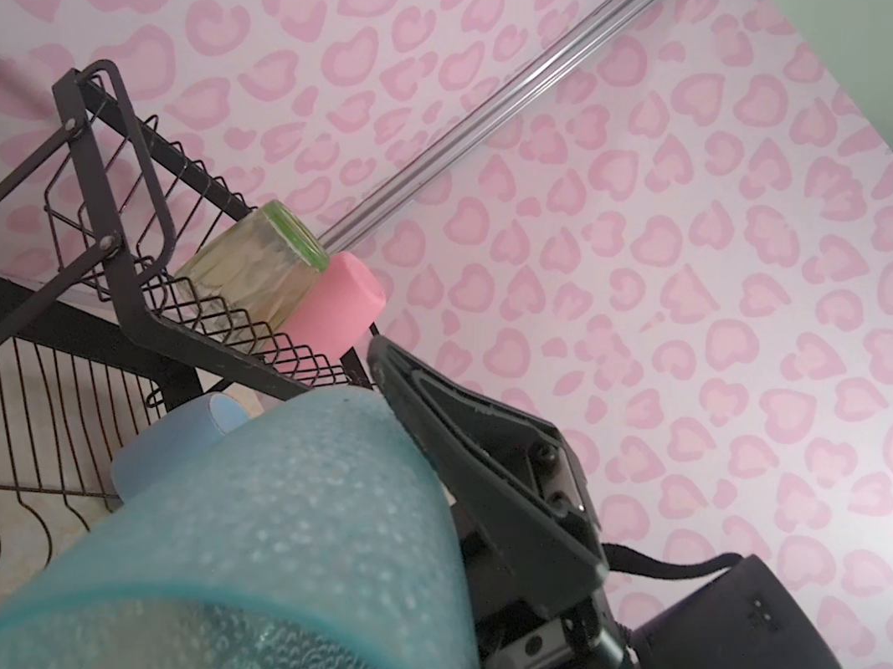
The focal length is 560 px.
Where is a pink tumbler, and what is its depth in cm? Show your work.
Pixel: (345, 301)
Endpoints: (311, 348), (367, 269)
Span in the image = √((367 - 311)² + (348 - 269)²) = 97 px
Actual span ≈ 8.2 cm
Depth = focal length · actual span / span in the image = 560 · 8.2 / 97 = 47.3 cm
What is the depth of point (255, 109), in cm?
60.6
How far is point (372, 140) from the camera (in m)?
0.763
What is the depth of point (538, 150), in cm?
85.6
